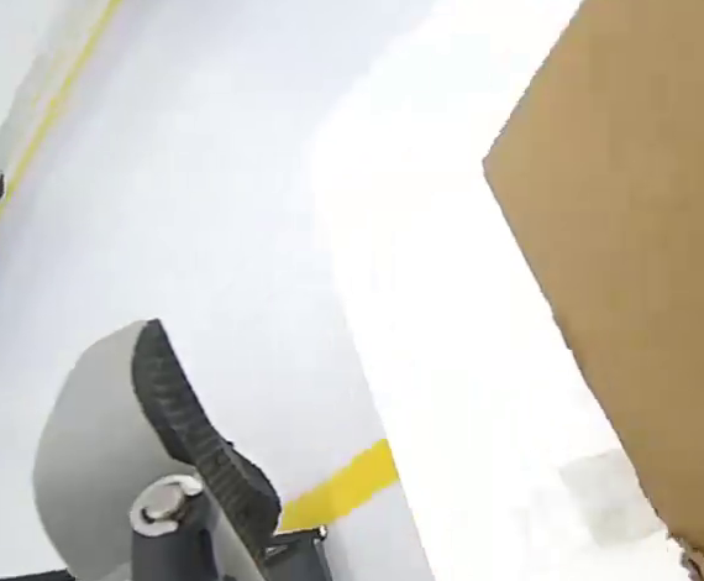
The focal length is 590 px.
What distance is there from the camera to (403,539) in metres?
1.160

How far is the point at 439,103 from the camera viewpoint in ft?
1.271

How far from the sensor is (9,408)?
2.708 metres

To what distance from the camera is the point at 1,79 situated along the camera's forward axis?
9.856 ft

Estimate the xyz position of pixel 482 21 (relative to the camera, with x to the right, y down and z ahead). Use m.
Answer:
(0.081, -0.168, 0.373)

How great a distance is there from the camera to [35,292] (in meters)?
2.724

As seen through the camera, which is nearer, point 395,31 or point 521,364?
point 521,364

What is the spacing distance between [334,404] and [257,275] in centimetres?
44.9

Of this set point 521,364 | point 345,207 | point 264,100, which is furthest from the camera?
point 264,100

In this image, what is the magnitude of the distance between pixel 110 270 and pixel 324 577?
1.396 m

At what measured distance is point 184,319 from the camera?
183.8cm

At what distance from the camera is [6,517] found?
253.3cm

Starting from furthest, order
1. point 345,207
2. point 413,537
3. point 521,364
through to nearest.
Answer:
point 413,537, point 345,207, point 521,364

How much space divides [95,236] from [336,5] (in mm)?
1296

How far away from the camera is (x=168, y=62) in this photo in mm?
2235

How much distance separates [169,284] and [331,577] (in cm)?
103.2

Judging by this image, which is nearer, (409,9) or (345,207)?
(345,207)

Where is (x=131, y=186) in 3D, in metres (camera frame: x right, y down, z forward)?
(-0.740, -0.351, 2.247)

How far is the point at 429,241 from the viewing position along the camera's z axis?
0.373 m

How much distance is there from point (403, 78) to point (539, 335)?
20.9 centimetres

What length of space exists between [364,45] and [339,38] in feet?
0.347

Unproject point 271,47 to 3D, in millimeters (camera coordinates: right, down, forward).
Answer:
(-218, -673, 1782)
